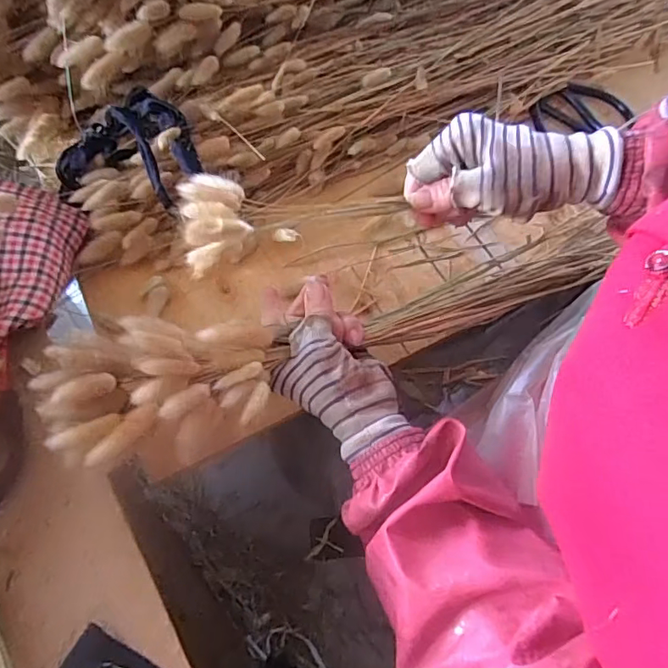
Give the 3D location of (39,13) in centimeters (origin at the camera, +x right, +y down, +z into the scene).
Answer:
(-27.5, -29.8, 47.8)

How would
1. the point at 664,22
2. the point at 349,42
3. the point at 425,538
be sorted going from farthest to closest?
the point at 664,22 → the point at 349,42 → the point at 425,538

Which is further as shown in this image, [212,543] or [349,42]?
[212,543]

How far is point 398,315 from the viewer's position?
40.8 cm

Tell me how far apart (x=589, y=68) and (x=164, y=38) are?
443 mm

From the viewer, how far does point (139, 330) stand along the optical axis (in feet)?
1.045

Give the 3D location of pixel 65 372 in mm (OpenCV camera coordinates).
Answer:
(-164, 24, 313)

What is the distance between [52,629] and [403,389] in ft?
0.994

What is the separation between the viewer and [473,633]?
0.269 metres

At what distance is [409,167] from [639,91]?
15.68 inches

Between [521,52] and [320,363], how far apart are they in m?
0.442

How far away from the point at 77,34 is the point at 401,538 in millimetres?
516

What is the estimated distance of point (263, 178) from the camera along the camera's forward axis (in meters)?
0.489

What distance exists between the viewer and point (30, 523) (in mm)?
351

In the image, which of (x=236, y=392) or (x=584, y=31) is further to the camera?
(x=584, y=31)

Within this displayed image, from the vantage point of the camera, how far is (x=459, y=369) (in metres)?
0.456

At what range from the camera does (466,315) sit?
40.8 cm

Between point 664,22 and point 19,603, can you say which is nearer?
point 19,603

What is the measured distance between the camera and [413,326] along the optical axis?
39.8 centimetres

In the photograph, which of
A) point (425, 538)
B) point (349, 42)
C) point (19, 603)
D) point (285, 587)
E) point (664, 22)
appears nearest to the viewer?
point (425, 538)

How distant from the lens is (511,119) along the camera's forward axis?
541 millimetres

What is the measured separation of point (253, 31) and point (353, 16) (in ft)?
0.367

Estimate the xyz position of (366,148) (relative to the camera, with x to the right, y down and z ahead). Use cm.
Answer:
(3.3, -18.5, 51.1)
